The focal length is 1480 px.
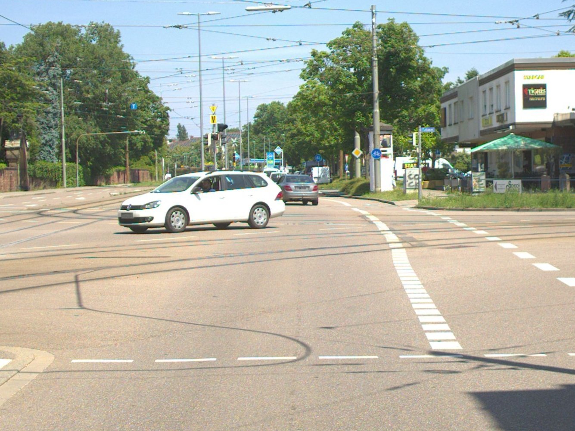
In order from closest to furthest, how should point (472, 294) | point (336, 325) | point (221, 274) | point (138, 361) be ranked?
point (138, 361) < point (336, 325) < point (472, 294) < point (221, 274)

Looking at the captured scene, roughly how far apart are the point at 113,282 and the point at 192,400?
10376 millimetres

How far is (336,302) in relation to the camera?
1707 cm

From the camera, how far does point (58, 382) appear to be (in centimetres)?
1086

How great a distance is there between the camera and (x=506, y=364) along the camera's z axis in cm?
1146

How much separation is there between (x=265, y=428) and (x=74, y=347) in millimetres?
4410

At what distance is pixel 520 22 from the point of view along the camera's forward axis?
38.9m

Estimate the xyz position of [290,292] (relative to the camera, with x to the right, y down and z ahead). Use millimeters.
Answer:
(35, 955, 18407)

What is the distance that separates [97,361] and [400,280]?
8835mm

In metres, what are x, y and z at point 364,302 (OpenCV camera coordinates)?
(0.89, 0.99, 16.92)

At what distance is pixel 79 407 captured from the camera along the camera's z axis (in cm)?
975

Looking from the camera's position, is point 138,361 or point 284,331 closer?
point 138,361

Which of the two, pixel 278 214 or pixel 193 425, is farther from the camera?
pixel 278 214

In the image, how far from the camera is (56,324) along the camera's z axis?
1474cm

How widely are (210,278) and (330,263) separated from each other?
3310mm

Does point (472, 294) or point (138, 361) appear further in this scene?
point (472, 294)

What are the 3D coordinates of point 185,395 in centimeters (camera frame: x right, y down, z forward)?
(-70, 123, 1014)

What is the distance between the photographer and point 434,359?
39.0ft

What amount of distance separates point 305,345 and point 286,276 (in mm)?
8049

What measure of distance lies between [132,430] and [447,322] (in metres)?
6.10

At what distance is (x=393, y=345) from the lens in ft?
42.0

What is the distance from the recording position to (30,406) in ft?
32.5

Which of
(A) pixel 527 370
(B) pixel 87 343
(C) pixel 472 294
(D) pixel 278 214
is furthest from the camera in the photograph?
(D) pixel 278 214
